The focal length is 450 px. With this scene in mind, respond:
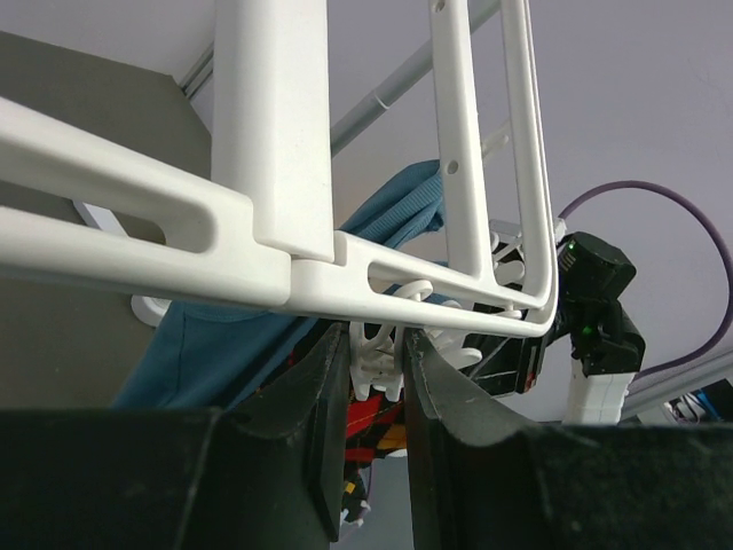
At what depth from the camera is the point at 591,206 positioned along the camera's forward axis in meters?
0.74

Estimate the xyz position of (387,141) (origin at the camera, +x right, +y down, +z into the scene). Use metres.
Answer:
(0.029, -0.252, 0.840)

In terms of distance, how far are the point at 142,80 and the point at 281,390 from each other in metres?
0.95

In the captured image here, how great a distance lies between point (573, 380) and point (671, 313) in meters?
0.33

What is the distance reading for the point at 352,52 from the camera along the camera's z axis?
821mm

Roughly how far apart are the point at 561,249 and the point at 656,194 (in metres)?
0.37

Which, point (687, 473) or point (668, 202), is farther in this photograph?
point (668, 202)

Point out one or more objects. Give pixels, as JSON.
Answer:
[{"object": "white clip", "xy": [378, 364]}]

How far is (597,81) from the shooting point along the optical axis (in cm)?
69.7

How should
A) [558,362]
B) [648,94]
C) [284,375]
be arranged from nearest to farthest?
[284,375]
[648,94]
[558,362]

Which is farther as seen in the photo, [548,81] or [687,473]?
[548,81]

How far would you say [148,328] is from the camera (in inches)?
22.59

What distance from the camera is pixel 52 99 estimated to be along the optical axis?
64.6 cm

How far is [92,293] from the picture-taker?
1.761 feet

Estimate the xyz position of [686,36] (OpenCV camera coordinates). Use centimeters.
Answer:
(46.0, -35.1, 64.8)

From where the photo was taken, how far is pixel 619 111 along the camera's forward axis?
69.7 centimetres

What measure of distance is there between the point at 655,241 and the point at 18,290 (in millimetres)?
877

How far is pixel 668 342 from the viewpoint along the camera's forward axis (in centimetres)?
74.6
